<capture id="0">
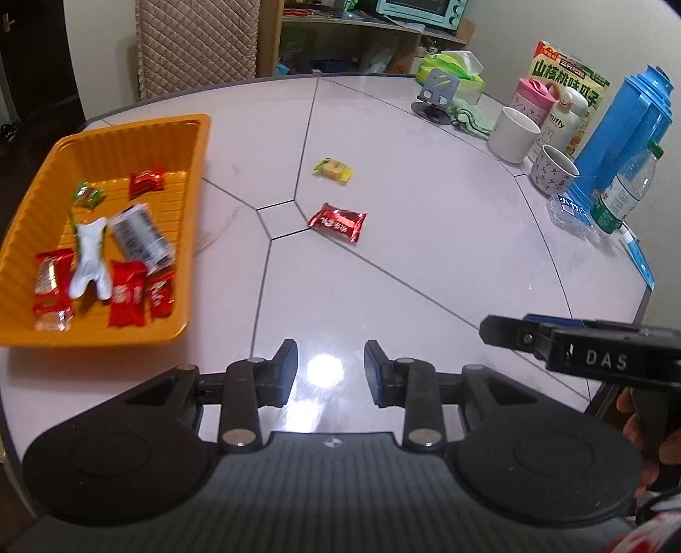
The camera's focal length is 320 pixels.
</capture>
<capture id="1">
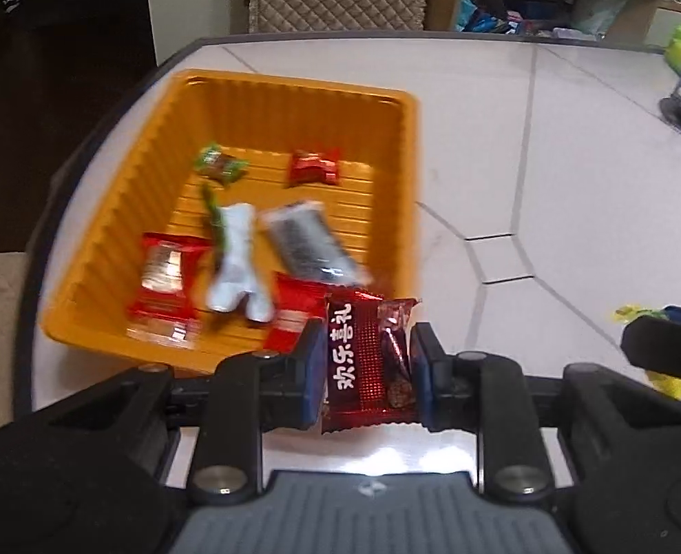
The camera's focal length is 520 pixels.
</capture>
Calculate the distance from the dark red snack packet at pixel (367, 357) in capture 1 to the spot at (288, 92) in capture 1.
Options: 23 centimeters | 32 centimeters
32 centimeters
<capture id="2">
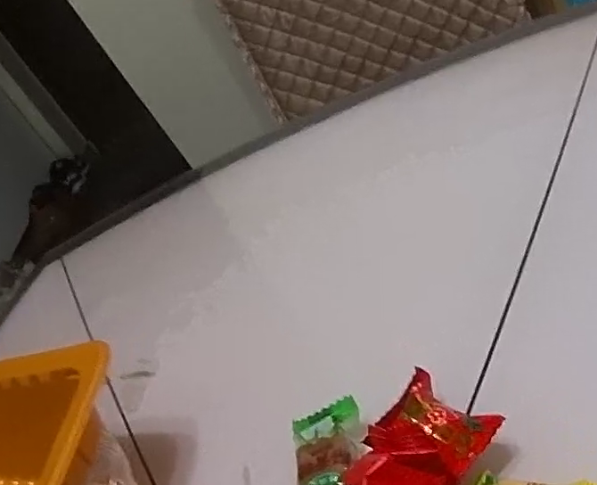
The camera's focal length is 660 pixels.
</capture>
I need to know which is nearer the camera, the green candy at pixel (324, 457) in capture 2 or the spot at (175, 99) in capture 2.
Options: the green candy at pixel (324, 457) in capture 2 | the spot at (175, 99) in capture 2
the green candy at pixel (324, 457) in capture 2
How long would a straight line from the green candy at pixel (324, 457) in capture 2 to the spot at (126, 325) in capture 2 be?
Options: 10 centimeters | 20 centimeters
20 centimeters
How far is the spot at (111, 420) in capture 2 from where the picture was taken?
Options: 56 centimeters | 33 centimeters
33 centimeters
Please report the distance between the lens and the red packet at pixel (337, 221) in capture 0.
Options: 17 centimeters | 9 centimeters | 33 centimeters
33 centimeters
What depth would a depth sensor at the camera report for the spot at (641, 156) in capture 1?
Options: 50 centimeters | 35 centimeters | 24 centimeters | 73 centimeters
50 centimeters
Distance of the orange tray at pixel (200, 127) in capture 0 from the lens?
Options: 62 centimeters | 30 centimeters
30 centimeters
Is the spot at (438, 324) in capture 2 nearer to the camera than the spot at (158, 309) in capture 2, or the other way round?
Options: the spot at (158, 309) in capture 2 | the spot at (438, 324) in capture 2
the spot at (438, 324) in capture 2
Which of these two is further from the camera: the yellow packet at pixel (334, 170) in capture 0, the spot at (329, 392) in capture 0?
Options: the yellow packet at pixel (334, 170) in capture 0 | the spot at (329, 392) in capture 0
the yellow packet at pixel (334, 170) in capture 0
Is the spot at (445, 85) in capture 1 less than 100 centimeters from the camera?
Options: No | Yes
Yes
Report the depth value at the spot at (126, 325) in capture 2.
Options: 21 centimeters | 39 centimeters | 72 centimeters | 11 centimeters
39 centimeters
